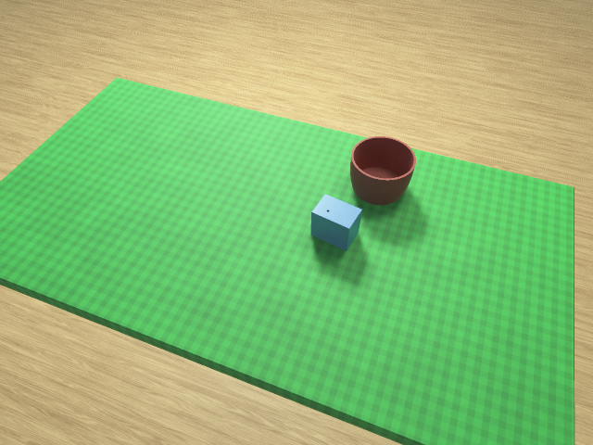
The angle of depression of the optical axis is 51 degrees.
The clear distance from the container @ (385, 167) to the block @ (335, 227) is 61 mm.
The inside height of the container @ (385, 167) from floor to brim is 67 mm.
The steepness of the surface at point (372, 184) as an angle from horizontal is 88 degrees.
